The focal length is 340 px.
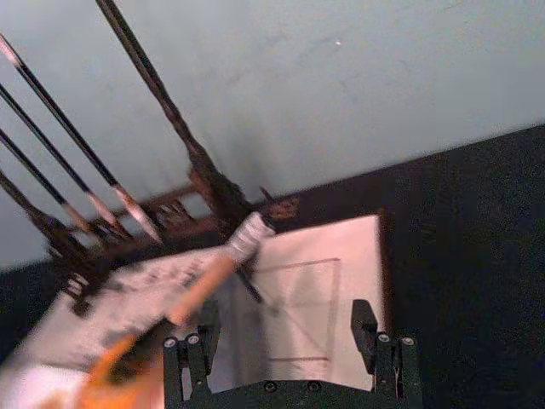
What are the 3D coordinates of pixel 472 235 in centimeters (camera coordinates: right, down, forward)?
(16.2, 2.5, 26.8)

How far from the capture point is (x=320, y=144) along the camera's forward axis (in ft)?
1.343

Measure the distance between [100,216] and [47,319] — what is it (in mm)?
216

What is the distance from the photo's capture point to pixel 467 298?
23.0cm

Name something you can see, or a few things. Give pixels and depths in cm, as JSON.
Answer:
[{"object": "brush", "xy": [213, 277], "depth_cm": 21.1}]

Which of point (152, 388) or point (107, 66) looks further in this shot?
point (107, 66)

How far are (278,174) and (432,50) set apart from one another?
0.730ft

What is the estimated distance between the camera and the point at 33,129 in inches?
12.84

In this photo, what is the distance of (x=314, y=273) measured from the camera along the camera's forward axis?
313mm

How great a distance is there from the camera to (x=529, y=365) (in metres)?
0.185

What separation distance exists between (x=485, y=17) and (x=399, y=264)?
236 millimetres

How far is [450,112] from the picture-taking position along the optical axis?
0.354 metres

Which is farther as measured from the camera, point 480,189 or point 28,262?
point 28,262

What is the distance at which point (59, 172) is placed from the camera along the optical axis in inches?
21.17

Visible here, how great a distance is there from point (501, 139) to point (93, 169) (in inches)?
21.40

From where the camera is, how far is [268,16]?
1.105ft

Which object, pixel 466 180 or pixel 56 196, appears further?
pixel 56 196

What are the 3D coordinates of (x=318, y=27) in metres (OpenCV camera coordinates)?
(0.048, -0.177, 0.334)
